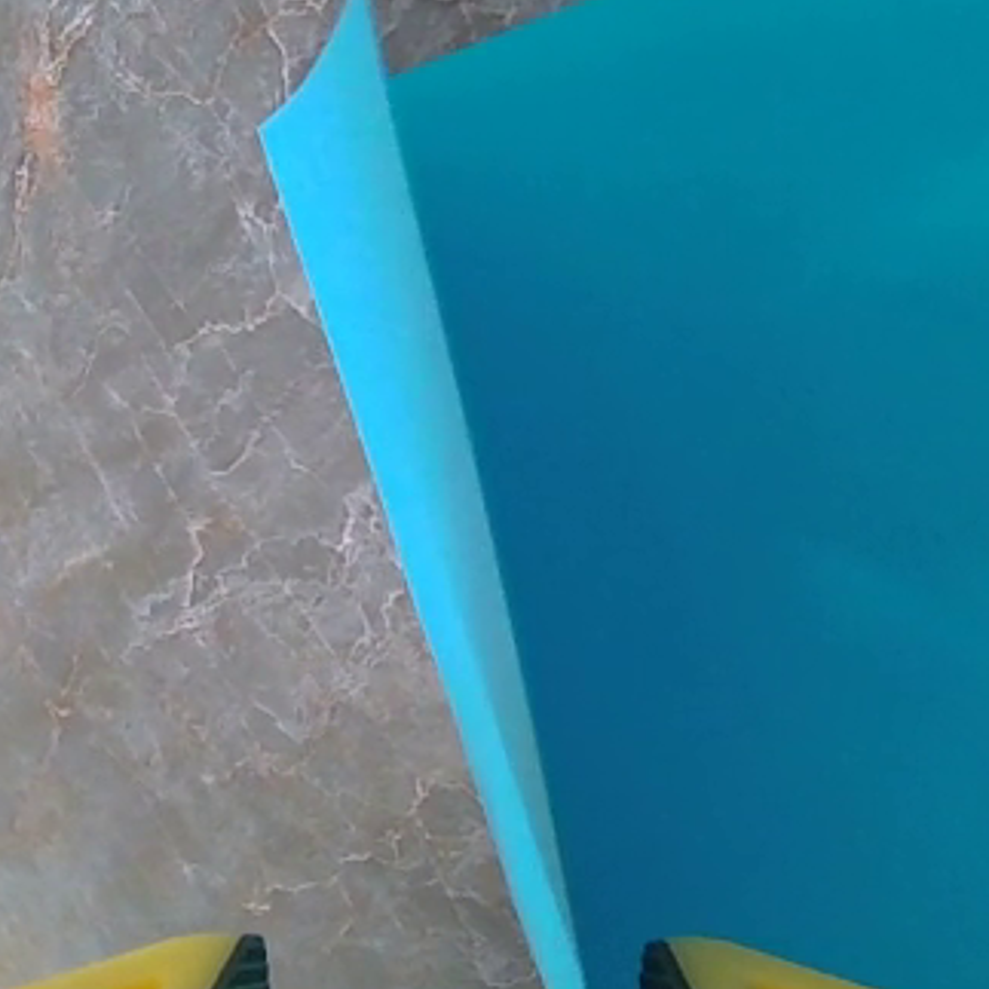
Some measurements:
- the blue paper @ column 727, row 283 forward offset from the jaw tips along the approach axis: 0.044 meters
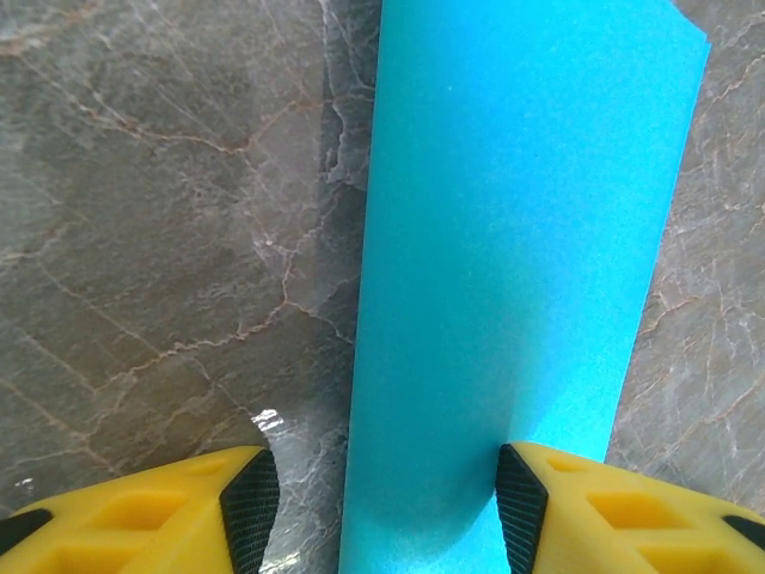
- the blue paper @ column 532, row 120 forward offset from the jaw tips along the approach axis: 0.024 meters
